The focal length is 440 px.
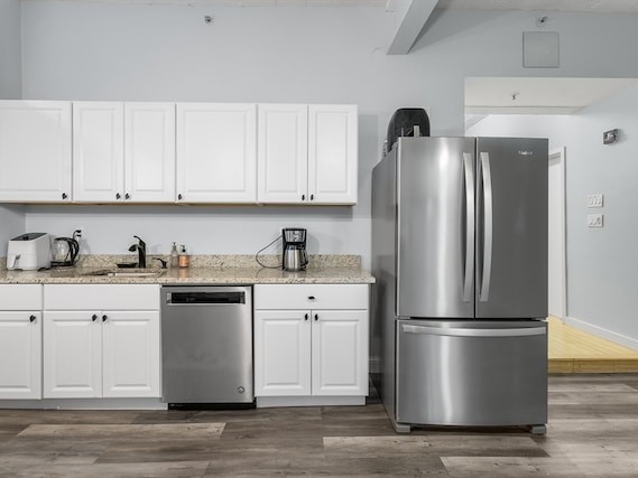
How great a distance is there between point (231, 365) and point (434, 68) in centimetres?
276

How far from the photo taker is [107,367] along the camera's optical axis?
2.74m

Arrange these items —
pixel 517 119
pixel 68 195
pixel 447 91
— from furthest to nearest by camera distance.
pixel 517 119, pixel 447 91, pixel 68 195

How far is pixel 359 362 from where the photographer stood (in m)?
2.84

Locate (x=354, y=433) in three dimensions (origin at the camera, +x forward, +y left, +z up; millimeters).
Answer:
(2553, -206, -1127)

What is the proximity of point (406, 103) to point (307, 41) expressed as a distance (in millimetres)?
929

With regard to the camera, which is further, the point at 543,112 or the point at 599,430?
the point at 543,112

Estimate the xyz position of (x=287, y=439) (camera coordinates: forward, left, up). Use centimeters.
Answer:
(246, 18, -112)

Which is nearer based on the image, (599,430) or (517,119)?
(599,430)

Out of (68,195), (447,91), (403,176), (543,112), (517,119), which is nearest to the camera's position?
(403,176)

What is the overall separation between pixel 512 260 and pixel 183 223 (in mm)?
2383

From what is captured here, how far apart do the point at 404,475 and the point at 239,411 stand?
1148 mm

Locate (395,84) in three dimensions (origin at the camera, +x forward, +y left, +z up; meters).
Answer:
(3.56, -0.61, 1.24)

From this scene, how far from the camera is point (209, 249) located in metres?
3.49

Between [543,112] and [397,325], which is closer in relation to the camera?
[397,325]

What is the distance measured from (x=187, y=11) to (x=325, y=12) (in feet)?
3.57

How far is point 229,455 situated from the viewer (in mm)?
2283

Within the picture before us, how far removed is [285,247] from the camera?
3.26 m

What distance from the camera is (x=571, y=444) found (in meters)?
2.46

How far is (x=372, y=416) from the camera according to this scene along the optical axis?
2.78 metres

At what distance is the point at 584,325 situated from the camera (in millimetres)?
4690

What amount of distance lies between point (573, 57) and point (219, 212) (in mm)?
3132

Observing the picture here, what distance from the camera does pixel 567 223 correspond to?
4.95 meters
